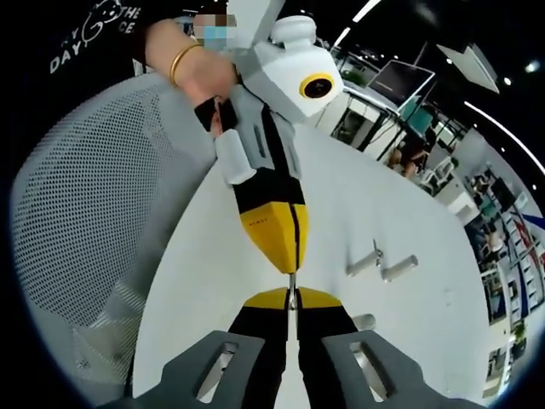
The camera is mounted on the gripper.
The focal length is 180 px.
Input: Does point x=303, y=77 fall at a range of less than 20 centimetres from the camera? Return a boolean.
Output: true
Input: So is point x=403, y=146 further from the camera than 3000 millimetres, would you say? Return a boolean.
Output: false
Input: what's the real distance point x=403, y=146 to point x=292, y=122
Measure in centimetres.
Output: approximately 236.4 centimetres
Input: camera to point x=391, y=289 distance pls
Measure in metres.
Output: approximately 0.237 metres
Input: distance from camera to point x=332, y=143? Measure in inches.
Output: approximately 19.1 inches
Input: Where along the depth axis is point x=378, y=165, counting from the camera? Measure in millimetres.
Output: approximately 519 millimetres
